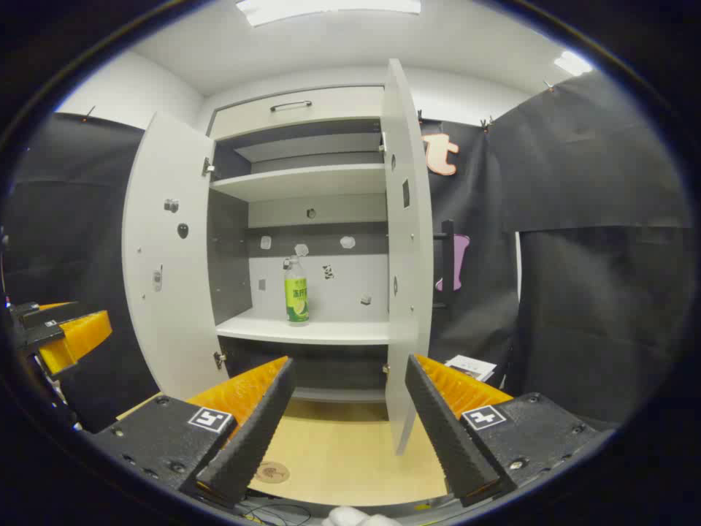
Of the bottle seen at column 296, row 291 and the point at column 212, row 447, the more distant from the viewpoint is the bottle seen at column 296, row 291.
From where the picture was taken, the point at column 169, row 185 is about 38.2 centimetres away.
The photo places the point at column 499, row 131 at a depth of 82.7 centimetres.
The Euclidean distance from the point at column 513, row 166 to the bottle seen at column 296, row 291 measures 109.4 centimetres.
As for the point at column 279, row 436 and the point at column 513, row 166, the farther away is the point at column 513, row 166.
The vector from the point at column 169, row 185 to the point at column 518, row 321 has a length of 144.1 centimetres.
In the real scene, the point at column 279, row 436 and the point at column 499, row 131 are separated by 162.1 centimetres, point to point.
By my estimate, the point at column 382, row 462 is 39.4 centimetres from the camera.
